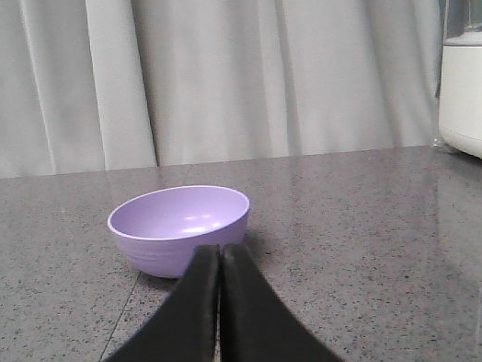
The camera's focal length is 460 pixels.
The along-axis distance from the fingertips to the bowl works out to 12.6 inches.
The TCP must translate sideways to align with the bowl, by 2.4 inches left.
